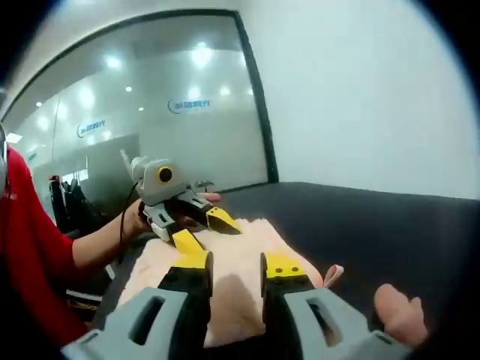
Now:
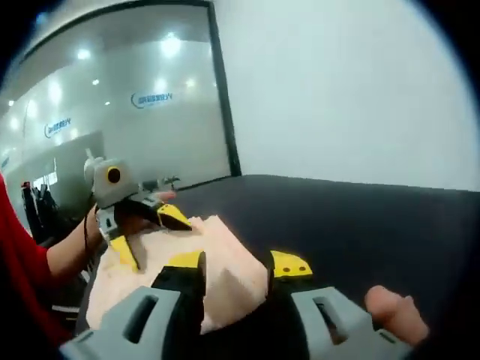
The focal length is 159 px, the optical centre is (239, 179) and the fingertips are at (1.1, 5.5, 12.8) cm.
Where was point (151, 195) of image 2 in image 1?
[197, 196]
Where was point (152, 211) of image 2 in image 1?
[202, 212]
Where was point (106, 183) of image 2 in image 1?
[157, 181]
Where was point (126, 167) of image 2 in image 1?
[177, 168]
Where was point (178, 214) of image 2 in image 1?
[226, 216]
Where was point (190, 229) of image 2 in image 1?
[237, 231]
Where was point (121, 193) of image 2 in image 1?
[170, 192]
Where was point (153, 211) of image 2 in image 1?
[202, 212]
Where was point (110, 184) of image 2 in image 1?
[161, 183]
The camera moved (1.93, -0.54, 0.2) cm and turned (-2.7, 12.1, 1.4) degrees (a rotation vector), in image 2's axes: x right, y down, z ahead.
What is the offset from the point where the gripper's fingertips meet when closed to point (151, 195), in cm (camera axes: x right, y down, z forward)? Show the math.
In image 1: (197, 196)
Lens distortion: too large to triangulate
Depth ≈ 23.7 cm
Right of the camera ≈ -14.8 cm
Down from the camera ≈ 2.7 cm
From the fingertips = (right, down, depth) - fingertips = (-14.8, 2.7, 23.7) - (1.1, 5.5, 12.8) = (-15.9, -2.8, 10.9) cm
Between the fingers? no
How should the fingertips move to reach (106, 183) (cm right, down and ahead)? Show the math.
In image 1: (157, 181)
Lens distortion: too large to triangulate
Depth ≈ 17.7 cm
Right of the camera ≈ -19.9 cm
Down from the camera ≈ 0.6 cm
From the fingertips = (right, down, depth) - fingertips = (-19.9, 0.6, 17.7) - (1.1, 5.5, 12.8) = (-21.0, -4.9, 4.9) cm
Between the fingers? no
